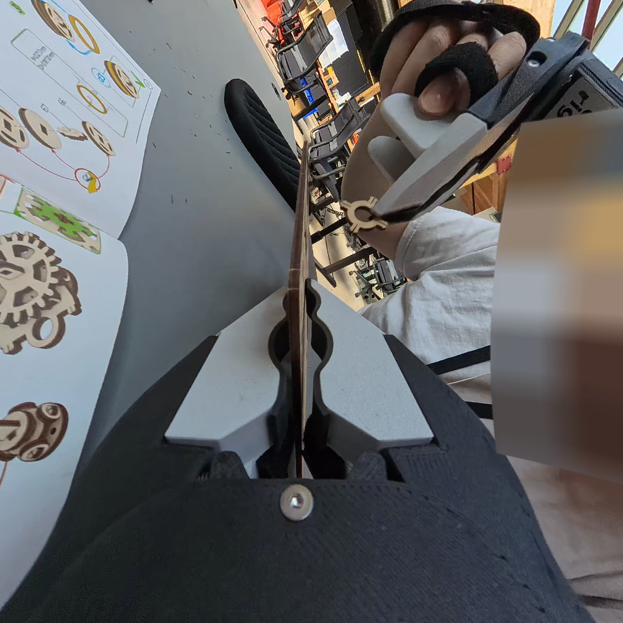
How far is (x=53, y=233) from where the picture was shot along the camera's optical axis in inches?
3.65

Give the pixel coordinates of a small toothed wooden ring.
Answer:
(359, 215)

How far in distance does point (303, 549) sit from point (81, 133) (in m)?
0.183

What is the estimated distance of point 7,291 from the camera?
0.247 feet

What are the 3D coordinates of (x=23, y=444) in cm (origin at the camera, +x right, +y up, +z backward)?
(-7.5, -3.5, -7.2)

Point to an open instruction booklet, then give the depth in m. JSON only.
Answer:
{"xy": [44, 155], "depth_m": 0.110}

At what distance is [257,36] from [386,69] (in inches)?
204.75

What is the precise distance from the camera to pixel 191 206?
0.627 ft

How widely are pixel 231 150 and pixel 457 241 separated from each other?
0.320 m

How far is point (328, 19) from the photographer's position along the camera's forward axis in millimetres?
4672

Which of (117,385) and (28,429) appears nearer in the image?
(28,429)

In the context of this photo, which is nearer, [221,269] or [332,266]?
[221,269]

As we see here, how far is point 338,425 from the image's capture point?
0.069m

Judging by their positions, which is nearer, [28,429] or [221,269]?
[28,429]

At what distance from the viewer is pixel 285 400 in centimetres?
7.8

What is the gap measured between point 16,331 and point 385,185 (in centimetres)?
19.9

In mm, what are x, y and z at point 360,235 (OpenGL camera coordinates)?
(84, 130, -477)

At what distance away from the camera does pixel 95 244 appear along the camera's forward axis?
107mm

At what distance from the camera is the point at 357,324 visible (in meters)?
0.102
